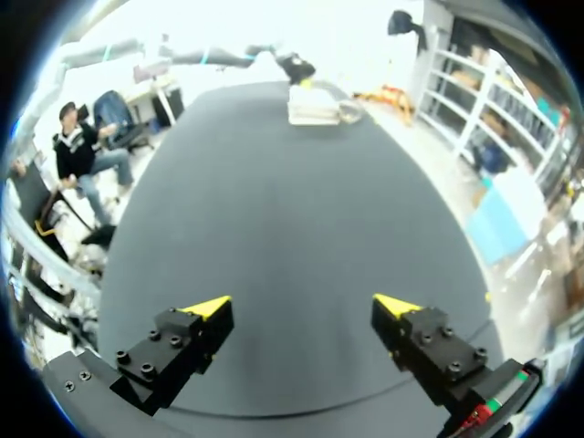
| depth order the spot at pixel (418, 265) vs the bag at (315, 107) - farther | the bag at (315, 107) |
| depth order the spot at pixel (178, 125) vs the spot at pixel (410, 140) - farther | the spot at pixel (410, 140) |
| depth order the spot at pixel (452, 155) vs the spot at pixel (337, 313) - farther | the spot at pixel (452, 155) |
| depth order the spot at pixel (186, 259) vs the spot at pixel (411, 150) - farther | the spot at pixel (411, 150) |
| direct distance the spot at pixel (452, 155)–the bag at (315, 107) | 2812 millimetres |
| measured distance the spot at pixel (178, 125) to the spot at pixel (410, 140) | 2567 millimetres |
